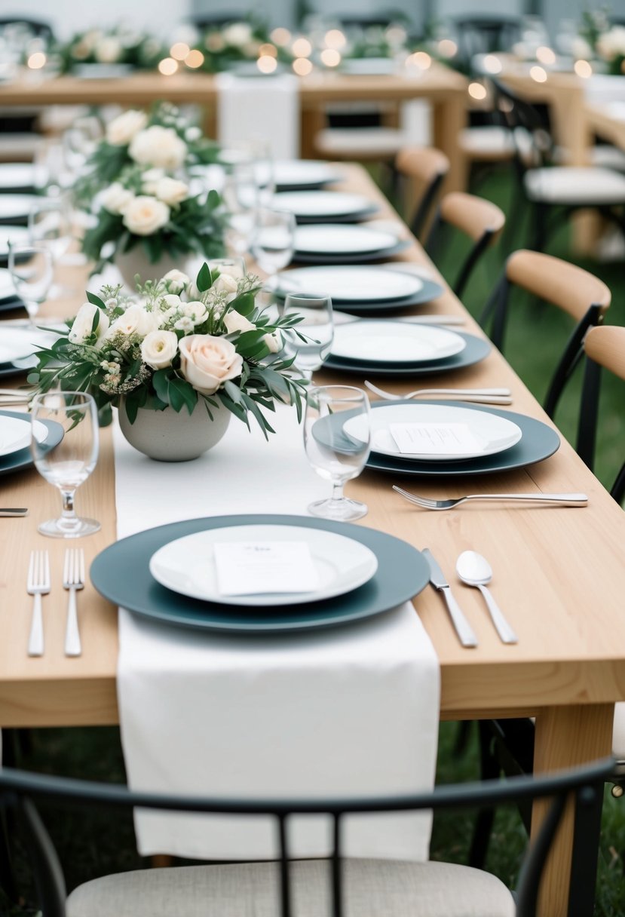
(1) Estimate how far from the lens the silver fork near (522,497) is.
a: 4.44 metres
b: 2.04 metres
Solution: b
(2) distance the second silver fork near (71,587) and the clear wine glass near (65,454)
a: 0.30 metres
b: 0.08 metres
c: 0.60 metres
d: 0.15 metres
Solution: d
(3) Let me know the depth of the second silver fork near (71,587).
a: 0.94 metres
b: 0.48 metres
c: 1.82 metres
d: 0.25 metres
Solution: c
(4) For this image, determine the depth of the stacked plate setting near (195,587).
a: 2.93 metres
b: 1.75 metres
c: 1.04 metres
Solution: b
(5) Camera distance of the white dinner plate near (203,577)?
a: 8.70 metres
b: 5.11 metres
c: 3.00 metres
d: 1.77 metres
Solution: d
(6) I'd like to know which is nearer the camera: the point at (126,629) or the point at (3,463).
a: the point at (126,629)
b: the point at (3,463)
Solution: a
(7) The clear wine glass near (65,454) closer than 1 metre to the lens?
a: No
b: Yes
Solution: a
